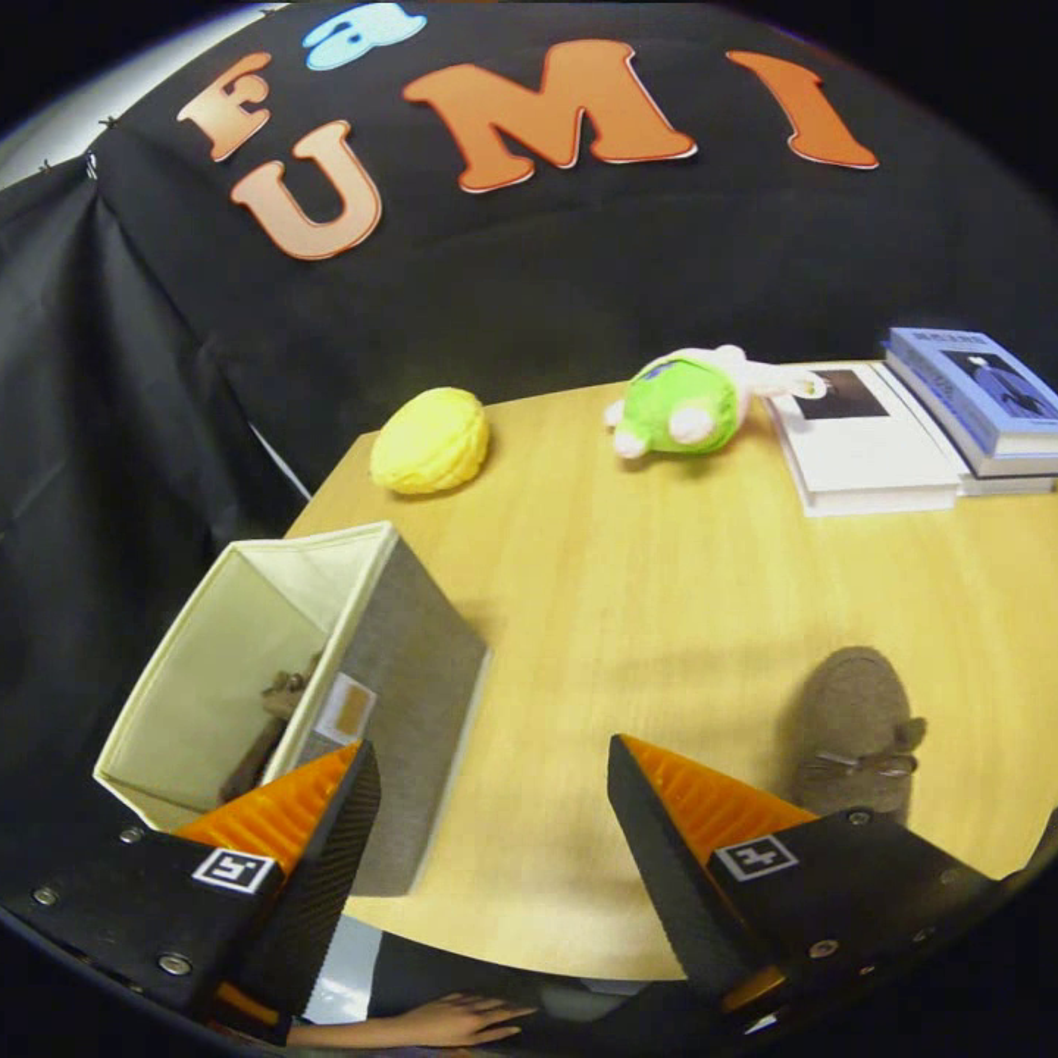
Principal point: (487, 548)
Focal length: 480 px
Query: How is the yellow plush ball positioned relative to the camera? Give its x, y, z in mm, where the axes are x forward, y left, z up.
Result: (569, 70, 152)
